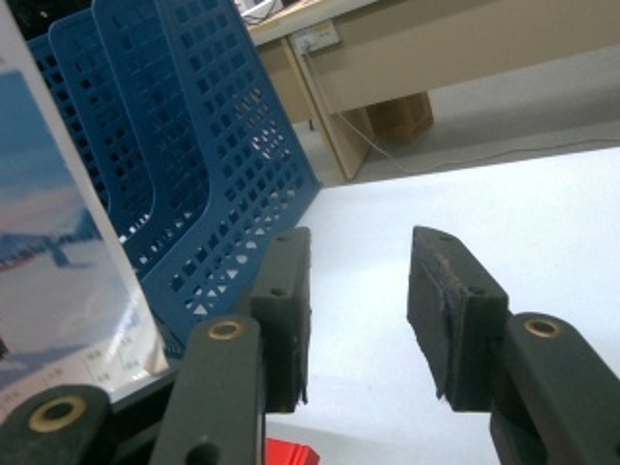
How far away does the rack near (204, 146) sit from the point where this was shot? 37.3 cm
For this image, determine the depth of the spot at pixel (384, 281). 34.5 cm
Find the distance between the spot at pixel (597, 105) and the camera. 161.8 cm
